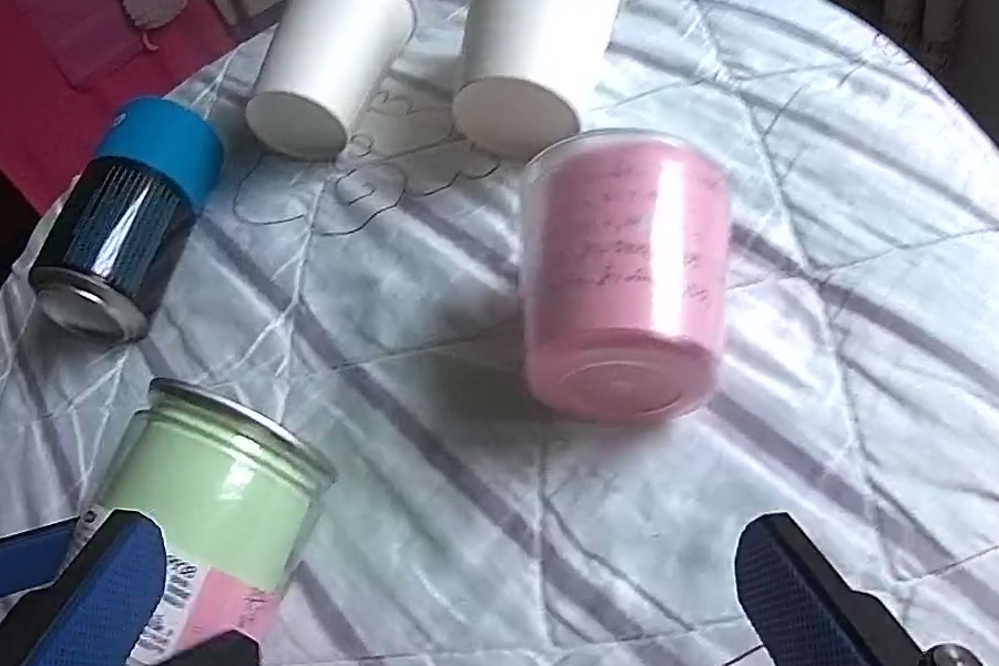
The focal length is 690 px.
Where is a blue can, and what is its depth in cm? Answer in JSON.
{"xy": [104, 265], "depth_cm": 26.2}
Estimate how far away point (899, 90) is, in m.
0.231
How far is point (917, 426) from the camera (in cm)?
16.4
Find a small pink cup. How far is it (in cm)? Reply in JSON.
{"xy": [622, 215], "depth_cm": 17.5}
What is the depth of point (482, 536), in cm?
19.2
